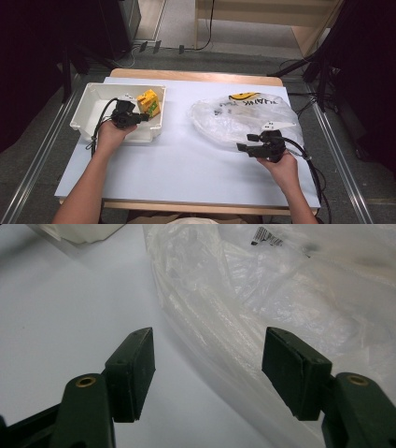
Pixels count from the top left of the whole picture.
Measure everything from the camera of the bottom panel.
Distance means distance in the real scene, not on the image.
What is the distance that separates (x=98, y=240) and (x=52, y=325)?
15.0cm

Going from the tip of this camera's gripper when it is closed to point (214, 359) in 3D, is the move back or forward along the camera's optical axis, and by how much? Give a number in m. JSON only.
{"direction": "forward", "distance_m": 0.060}

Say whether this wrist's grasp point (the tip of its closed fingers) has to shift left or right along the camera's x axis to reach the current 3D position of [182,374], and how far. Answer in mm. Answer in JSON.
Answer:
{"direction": "left", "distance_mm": 22}

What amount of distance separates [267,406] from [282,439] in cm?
2.2

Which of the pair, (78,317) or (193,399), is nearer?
(193,399)

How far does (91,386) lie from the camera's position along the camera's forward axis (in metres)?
0.064

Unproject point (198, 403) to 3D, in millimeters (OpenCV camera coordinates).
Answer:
(1, 53, 157)

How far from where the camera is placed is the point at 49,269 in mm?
299

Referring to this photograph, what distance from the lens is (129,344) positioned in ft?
0.275

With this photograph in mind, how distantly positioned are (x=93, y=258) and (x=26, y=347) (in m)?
0.146

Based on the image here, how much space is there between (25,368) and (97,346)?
83mm

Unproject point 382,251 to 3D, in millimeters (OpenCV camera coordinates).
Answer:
(141, -64, 154)

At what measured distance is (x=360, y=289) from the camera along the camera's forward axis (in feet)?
0.568

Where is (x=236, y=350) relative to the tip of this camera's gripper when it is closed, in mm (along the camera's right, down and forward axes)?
(24, 6, 58)

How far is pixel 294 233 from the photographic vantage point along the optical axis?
0.690ft

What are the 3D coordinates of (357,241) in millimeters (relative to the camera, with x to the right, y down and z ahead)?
(132, -78, 166)

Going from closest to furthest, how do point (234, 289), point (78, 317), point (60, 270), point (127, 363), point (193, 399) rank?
point (127, 363) < point (193, 399) < point (234, 289) < point (78, 317) < point (60, 270)

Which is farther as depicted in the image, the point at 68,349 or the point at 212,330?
the point at 68,349

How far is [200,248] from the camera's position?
0.617 feet

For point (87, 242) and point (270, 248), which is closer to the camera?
point (270, 248)

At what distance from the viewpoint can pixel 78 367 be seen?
0.653ft

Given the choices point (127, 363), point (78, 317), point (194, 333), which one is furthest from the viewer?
point (78, 317)

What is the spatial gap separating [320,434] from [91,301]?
25.8 centimetres

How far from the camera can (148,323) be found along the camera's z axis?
0.682ft

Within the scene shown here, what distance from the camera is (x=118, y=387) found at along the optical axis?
0.070m

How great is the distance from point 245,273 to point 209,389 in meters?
0.125

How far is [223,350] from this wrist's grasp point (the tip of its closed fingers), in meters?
0.063
